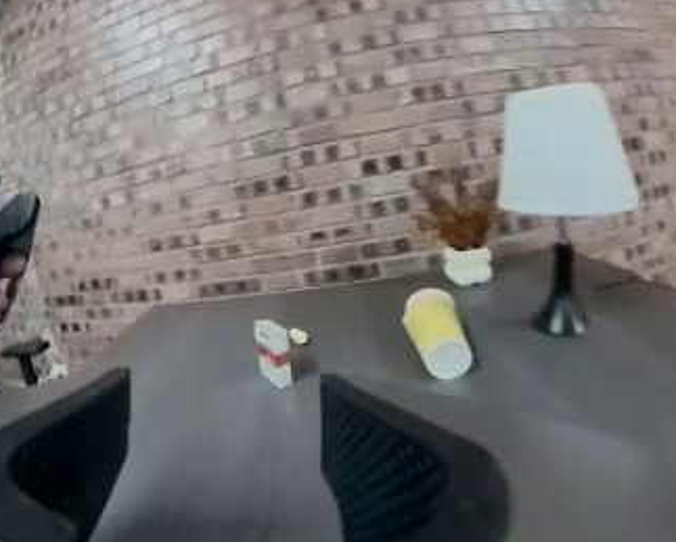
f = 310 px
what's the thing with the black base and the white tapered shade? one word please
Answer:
lamp
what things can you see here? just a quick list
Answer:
table, lamp, potted plant, yellow and white cylinder, small white and red carton, small yellowish item, brick wall, gripper fingers
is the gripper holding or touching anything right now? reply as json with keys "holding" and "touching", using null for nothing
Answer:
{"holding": null, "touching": null}
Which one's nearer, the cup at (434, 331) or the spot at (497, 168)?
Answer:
The cup at (434, 331)
